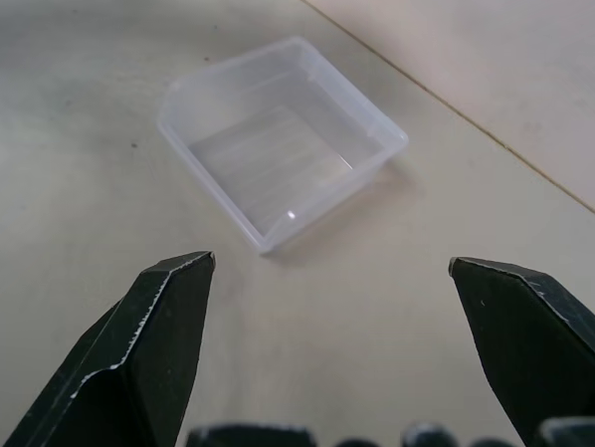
(1) Which is farther out, the box @ column 285, row 137 or the point at column 298, row 4? Return JSON.
Solution: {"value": "point at column 298, row 4"}
(2) Using depth, how far is the box @ column 285, row 137 from the point at column 306, row 26? In cm, please. Return JSON.
Solution: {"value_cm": 13}
(3) Is the camera closer to the point at column 535, row 406 than to the point at column 377, row 44? Return JSON.
Solution: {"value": true}
(4) What's the depth of the point at column 160, row 306 in this frame? In cm, please. Return JSON.
Solution: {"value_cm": 7}
(5) How far away from the viewer does the point at column 306, row 26 sit? In cm, please. Return JSON.
Solution: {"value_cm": 33}
(6) How far is the point at column 513, row 422 from me, looking through this camera? In cm, please. Return JSON.
Solution: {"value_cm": 8}
(7) Give the depth of the point at column 510, row 363 relative to the camera. In cm, please. Return JSON.
Solution: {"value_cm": 8}
(8) What's the 3D distance the point at column 298, row 4 to the point at column 535, row 406? In cm, please. Return JSON.
Solution: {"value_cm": 36}
